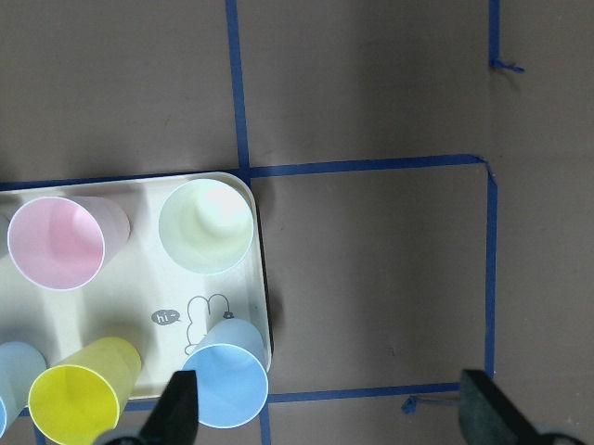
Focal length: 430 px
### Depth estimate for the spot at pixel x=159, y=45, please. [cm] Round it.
~39 centimeters

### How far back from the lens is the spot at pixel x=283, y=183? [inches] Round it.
~16 inches

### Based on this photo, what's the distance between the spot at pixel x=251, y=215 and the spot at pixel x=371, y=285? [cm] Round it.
~15 centimeters

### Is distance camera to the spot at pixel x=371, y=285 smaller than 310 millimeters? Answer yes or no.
no

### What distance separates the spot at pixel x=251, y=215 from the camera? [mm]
~382 millimeters

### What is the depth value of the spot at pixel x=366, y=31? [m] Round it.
~0.39 meters

